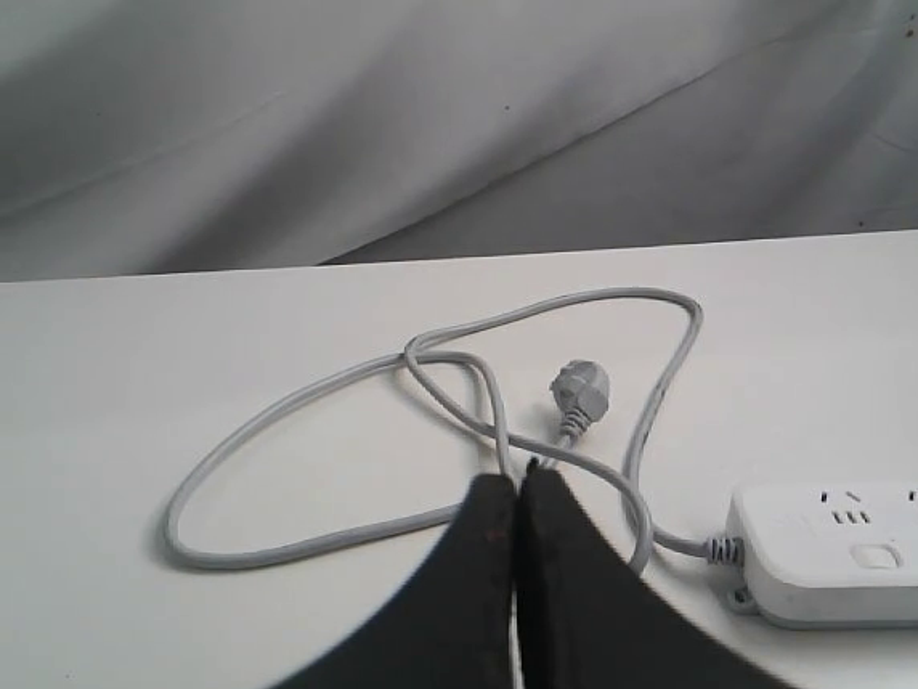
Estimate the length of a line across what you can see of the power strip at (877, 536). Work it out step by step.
Actual size ≈ 6.4 cm
Edge pixels: (876, 484), (879, 625)
Size in pixels = √((879 - 876)² + (625 - 484)²) = 141 px
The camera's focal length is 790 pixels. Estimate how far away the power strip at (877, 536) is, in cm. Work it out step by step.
Depth = focal length × actual size / size in pixels = 790 × 6.4 / 141 = 35.9 cm
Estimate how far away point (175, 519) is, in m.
0.398
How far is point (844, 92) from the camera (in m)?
1.077
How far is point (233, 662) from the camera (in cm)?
32.8
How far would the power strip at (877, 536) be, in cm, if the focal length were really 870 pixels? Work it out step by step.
Depth = focal length × actual size / size in pixels = 870 × 6.4 / 141 = 39.5 cm
